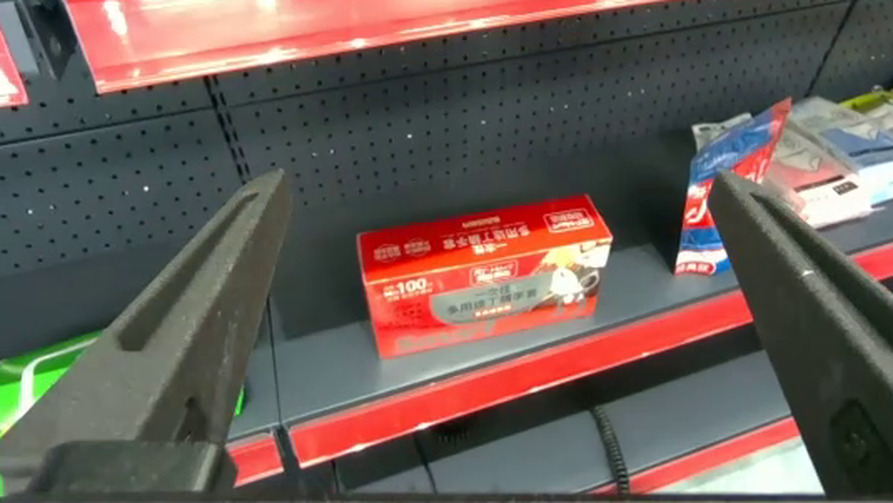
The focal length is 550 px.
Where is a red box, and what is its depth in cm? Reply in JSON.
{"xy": [488, 273], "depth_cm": 51.6}
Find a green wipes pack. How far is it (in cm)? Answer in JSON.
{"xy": [12, 393], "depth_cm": 50.1}
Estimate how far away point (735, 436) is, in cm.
90.2
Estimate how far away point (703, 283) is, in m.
0.637
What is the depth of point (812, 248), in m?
0.103
